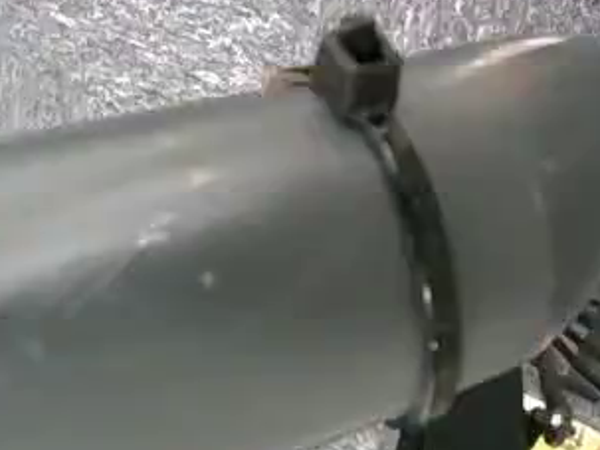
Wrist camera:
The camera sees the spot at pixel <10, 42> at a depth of 107 centimetres.
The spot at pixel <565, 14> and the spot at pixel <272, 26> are 29 centimetres apart.
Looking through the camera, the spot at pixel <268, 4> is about 80 centimetres away.
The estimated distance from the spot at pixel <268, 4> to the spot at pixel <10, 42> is 43 centimetres.
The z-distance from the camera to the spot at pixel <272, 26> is 80 centimetres.
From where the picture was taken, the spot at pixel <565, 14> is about 62 centimetres away.
